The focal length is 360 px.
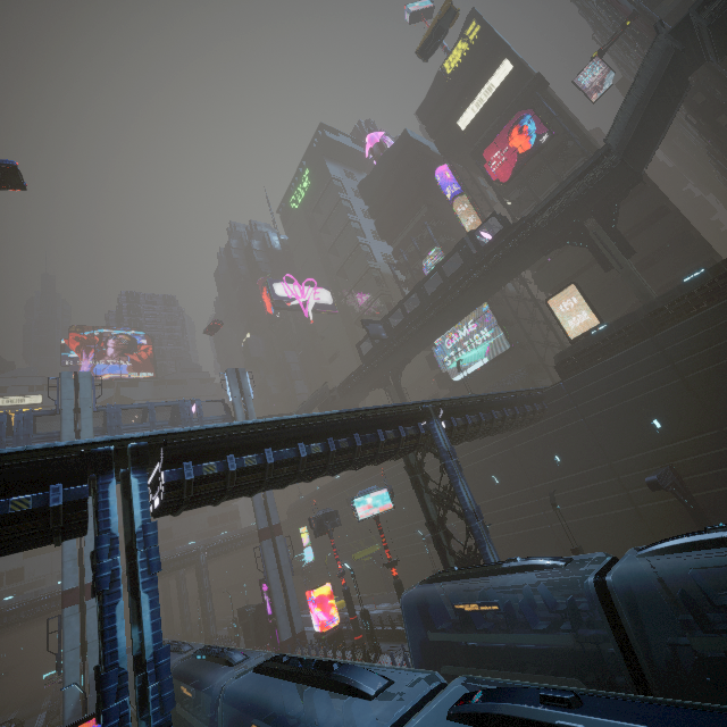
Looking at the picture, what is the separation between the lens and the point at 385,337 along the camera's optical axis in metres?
40.3

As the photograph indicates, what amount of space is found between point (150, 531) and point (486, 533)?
46.0ft

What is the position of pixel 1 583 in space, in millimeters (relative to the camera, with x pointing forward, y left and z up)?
(67625, 67308, -40892)

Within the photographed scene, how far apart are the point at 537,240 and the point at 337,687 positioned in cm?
3151

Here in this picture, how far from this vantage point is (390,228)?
55438mm

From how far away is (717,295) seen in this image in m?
20.3

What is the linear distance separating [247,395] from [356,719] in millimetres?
34354

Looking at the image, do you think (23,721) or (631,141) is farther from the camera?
(23,721)

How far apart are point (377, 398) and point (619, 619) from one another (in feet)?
183

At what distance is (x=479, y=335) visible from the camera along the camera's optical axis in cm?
4309

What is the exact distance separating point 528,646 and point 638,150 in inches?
1198

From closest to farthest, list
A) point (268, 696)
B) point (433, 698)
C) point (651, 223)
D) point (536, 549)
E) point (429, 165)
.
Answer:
point (433, 698) < point (268, 696) < point (536, 549) < point (651, 223) < point (429, 165)

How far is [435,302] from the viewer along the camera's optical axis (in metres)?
35.3

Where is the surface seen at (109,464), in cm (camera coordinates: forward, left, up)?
(1030, 719, -285)

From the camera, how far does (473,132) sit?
44906 mm

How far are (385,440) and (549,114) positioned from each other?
124ft

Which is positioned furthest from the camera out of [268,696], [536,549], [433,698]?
[536,549]

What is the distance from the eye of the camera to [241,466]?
12336 mm

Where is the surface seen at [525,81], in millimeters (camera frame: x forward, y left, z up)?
(40031, -17826, 31087)

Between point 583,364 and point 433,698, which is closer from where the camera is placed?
point 433,698

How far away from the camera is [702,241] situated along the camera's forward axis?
92.4 feet

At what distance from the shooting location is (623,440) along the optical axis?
23469mm

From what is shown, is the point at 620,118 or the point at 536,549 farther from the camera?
the point at 536,549
